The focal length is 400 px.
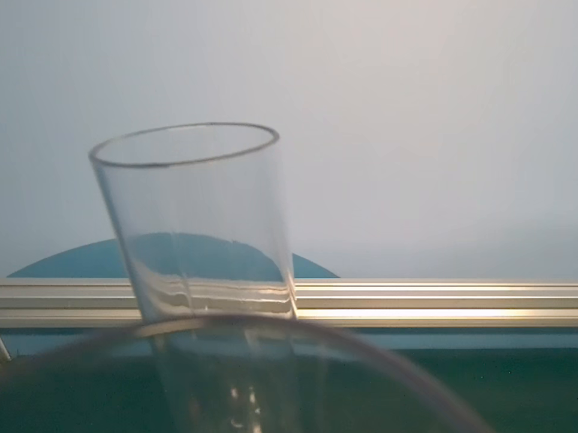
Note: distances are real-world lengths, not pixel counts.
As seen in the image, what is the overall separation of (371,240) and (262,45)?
0.17 m

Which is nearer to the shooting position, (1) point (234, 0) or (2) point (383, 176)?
(1) point (234, 0)

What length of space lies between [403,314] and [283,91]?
18.8cm

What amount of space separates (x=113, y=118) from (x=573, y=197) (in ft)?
1.24

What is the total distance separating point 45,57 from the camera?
0.34 meters

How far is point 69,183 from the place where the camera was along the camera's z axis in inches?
14.54

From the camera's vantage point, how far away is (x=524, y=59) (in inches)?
11.27

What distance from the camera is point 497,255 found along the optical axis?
34.2 cm

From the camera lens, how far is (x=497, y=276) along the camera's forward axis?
0.35 m

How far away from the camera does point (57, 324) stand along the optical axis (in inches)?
13.54

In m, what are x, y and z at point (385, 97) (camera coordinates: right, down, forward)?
(0.075, -0.082, 0.310)

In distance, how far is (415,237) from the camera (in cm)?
34.7

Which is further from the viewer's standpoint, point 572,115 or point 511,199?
point 511,199

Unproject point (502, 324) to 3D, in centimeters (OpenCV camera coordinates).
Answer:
(18.3, 8.6, 31.4)

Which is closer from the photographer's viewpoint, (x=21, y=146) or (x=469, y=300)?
(x=469, y=300)

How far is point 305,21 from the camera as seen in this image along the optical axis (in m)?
0.30

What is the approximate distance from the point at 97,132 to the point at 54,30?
0.214 feet
